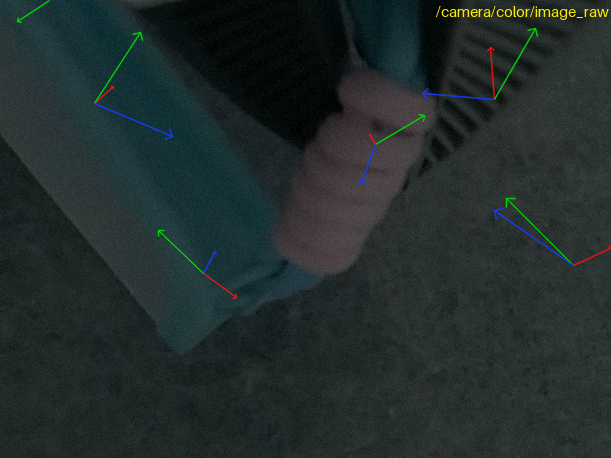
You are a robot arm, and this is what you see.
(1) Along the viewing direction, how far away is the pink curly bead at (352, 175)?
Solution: 10.1 cm
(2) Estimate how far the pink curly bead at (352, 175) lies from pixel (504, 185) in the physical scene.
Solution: 13.5 cm
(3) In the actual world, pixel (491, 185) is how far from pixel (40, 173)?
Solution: 15.3 cm
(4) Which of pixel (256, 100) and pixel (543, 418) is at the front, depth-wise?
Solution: pixel (256, 100)
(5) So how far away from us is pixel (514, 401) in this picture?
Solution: 22.5 cm
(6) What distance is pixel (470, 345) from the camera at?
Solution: 22.4 cm
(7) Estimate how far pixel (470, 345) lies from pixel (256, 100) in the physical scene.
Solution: 15.3 cm
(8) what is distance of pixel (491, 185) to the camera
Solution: 22.2 cm
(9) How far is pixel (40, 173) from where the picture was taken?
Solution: 22.1 cm
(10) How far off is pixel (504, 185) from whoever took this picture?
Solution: 22.2 cm
